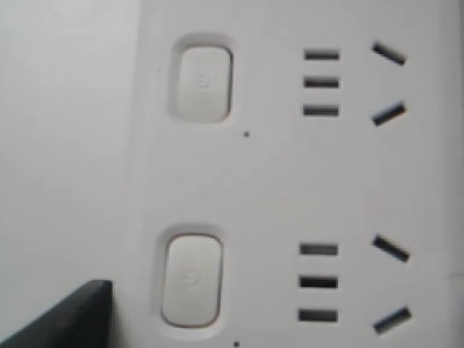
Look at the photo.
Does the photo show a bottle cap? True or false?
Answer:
false
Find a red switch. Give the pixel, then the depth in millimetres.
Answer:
red switch not found
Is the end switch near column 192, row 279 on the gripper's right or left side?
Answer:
left
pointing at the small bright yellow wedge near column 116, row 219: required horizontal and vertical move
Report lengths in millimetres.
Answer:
not in the image
